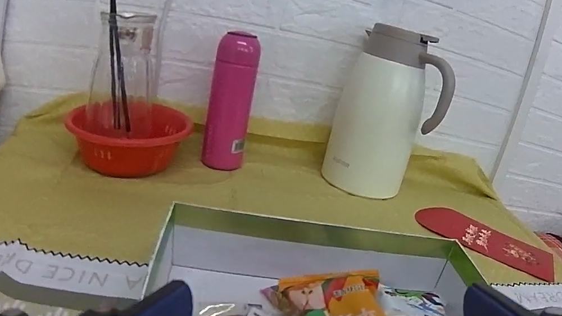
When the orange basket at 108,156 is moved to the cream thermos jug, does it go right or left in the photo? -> right
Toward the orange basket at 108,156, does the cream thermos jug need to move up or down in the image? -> down
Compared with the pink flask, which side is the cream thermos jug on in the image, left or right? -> right
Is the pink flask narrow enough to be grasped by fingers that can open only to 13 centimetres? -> Yes.
